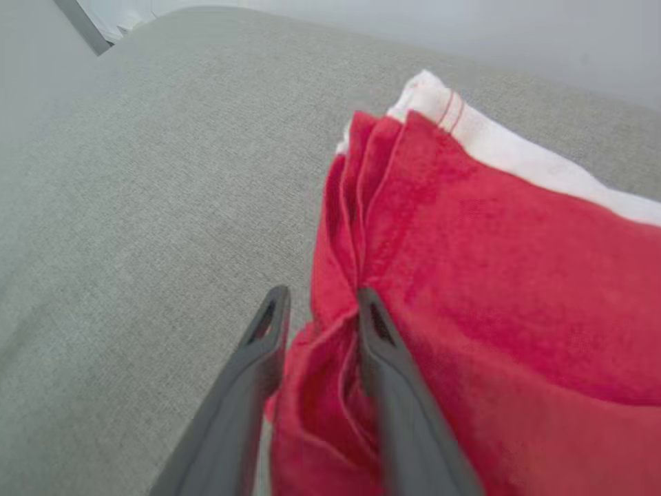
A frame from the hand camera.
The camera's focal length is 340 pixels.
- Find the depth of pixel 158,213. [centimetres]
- It's about 20.9 centimetres away.
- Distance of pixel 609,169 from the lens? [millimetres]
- It's 180 millimetres away.
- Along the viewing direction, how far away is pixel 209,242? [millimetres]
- 191 millimetres.
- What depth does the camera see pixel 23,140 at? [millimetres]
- Close to 298 millimetres.
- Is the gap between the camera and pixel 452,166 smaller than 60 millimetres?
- no
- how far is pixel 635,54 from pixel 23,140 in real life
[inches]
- That's roughly 22.2 inches.
